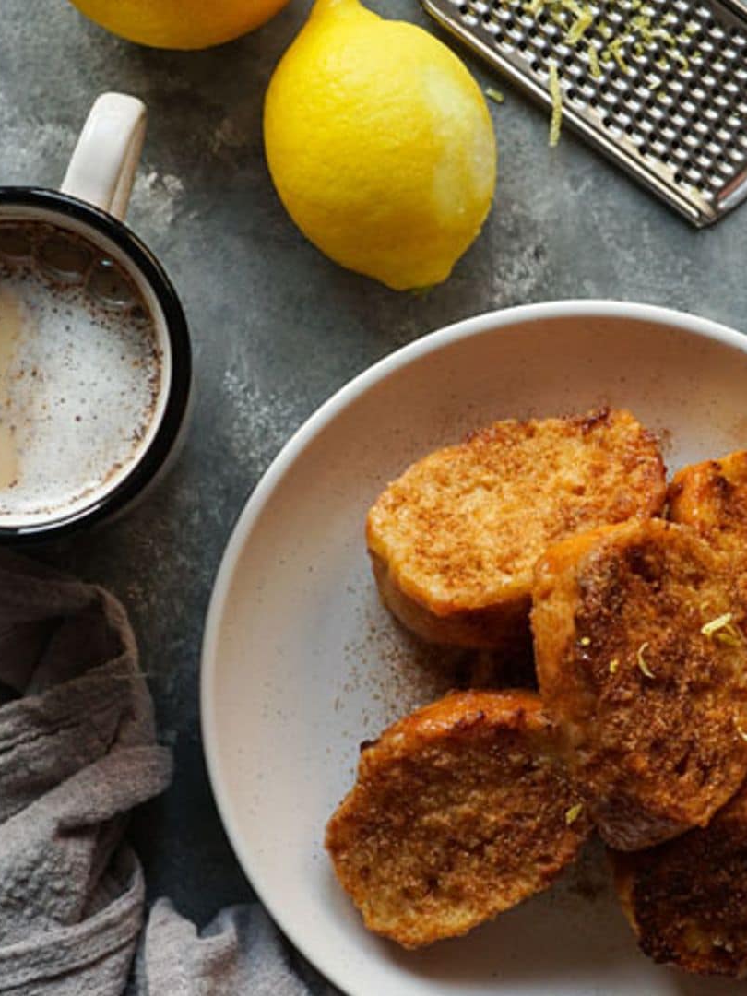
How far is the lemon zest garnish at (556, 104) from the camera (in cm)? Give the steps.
Opposite edges: (556, 62), (556, 146)
Physical size ≈ 2.2 cm
Size in the image = 146 − 62 = 84 px
Focal length ≈ 2480 px
Distance from the camera = focal length × physical size ÷ size in the image = 2480 × 2.2 ÷ 84 = 65.0 cm
